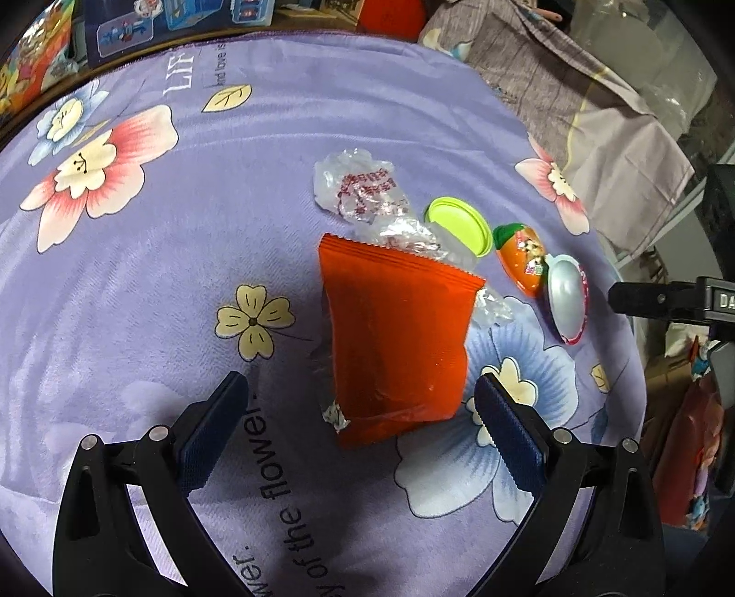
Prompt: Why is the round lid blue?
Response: The round lid isn't blue; it's lime green.

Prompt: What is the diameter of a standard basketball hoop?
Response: About 46 cm (18 inches)

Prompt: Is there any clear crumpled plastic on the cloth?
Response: Yes, there is crumpled clear plastic on the cloth.

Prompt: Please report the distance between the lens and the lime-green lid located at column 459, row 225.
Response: 20.3 centimeters

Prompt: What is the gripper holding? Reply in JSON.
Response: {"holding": null}

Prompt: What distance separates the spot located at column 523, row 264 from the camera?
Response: 19.2 centimeters

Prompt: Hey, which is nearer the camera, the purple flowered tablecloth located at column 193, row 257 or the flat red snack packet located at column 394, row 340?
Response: the flat red snack packet

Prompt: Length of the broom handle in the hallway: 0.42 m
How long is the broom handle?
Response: 0.42 m

